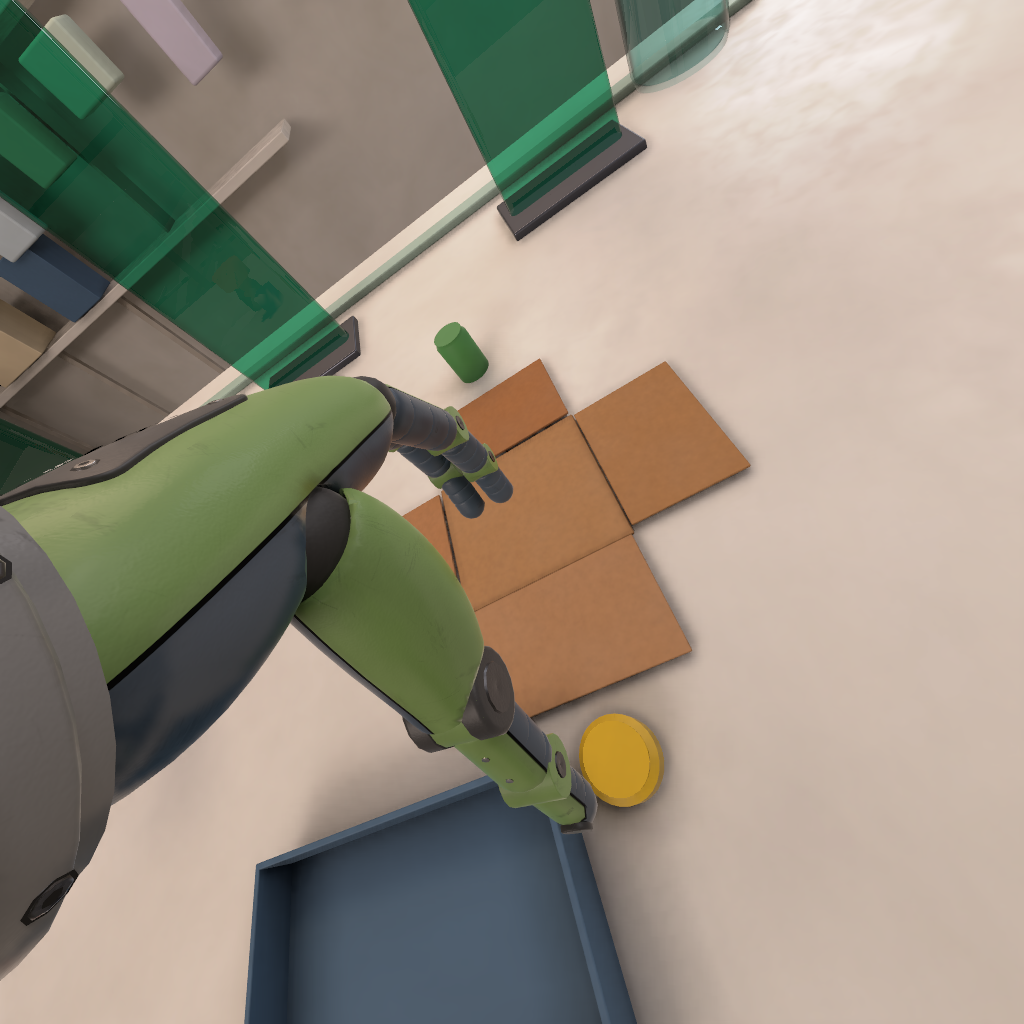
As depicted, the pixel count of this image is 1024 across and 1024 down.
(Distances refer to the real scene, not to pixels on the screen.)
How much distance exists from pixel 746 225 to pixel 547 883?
511 millimetres

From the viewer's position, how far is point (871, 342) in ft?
0.94

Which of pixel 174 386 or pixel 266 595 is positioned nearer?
pixel 266 595

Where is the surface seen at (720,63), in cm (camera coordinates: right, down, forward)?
(24.9, -53.5, 52.1)

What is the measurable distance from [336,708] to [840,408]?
0.43m

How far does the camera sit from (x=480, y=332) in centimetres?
50.4

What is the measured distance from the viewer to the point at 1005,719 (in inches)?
7.36

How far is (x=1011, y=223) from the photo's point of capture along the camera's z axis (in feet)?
0.91

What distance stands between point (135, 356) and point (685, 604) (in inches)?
118.42

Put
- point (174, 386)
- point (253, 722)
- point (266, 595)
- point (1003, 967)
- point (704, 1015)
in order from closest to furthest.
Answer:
1. point (266, 595)
2. point (1003, 967)
3. point (704, 1015)
4. point (253, 722)
5. point (174, 386)

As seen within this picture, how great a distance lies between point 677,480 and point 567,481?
0.276ft

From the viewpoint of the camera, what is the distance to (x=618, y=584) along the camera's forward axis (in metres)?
0.29

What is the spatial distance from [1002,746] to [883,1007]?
0.371ft

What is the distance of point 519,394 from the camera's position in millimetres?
417

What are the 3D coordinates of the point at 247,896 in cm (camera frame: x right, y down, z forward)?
(-19.3, 28.1, 31.9)

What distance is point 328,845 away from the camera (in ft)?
0.93

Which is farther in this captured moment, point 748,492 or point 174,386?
point 174,386

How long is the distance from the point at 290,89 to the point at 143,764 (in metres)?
2.47

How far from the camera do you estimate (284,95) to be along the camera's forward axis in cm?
169.4

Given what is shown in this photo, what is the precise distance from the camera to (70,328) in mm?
1894

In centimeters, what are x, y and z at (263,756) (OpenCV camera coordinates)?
(-21.1, 20.8, 37.2)

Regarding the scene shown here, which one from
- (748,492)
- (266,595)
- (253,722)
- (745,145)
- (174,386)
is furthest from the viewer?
(174,386)

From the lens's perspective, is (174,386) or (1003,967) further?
(174,386)
